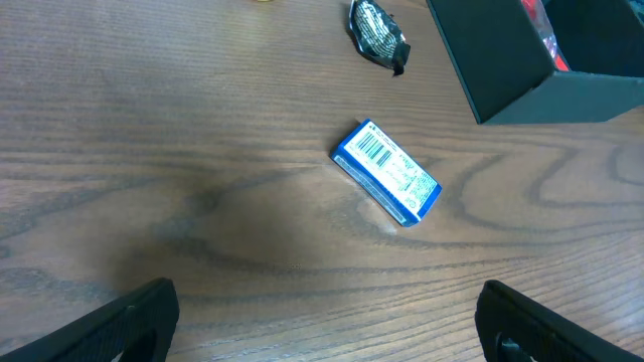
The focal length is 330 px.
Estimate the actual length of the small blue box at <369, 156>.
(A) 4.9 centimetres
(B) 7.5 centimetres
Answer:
(B) 7.5 centimetres
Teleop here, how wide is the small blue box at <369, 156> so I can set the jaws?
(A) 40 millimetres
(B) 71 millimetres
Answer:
(A) 40 millimetres
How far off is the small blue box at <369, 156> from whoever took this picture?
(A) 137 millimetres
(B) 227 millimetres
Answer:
(B) 227 millimetres
